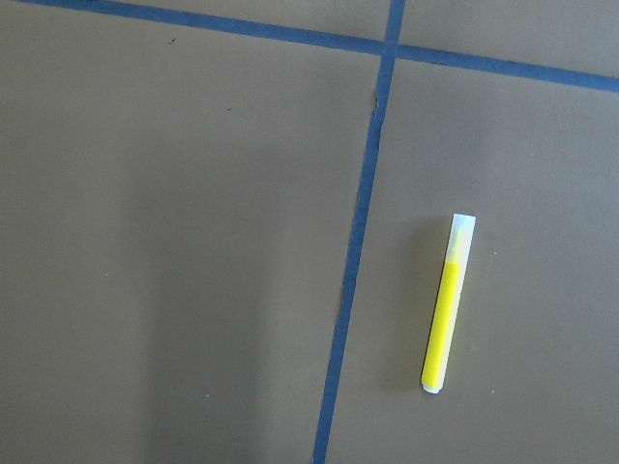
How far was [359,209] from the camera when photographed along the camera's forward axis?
335 millimetres

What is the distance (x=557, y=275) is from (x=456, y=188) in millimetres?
99

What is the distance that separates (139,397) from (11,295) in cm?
12.9

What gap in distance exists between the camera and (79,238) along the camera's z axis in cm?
34.5

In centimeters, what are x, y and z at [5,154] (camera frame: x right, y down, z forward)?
(-23.5, -5.9, 34.3)

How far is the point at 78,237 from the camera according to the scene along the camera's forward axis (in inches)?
13.58

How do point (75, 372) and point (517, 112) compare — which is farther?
point (75, 372)

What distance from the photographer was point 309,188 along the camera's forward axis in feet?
1.101

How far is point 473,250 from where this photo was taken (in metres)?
0.334

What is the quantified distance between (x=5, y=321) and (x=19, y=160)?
12.7 cm

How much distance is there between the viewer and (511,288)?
0.335 m

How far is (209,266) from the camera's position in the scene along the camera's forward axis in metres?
0.343

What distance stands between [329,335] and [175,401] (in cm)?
13.2

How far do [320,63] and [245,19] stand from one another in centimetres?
6.4

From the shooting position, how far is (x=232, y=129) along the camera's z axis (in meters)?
0.335

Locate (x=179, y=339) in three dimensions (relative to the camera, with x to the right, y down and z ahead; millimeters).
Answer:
(-102, 85, 347)

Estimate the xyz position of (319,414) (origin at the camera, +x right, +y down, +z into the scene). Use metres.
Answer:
(0.007, 0.143, 0.347)

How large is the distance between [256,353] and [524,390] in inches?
8.11

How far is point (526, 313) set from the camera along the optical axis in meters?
0.335
